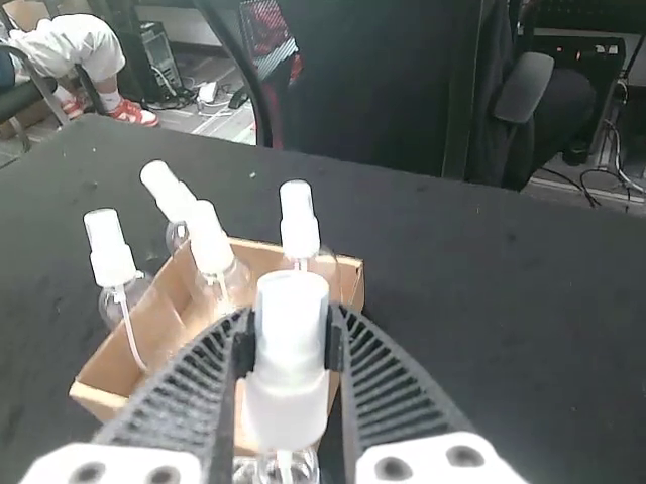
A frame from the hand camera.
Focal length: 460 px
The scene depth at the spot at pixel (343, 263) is 12.9 inches.
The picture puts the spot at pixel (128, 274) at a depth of 10.4 inches.
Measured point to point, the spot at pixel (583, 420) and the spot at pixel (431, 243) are 6.8 inches apart.
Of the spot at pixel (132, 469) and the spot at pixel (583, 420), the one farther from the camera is the spot at pixel (583, 420).
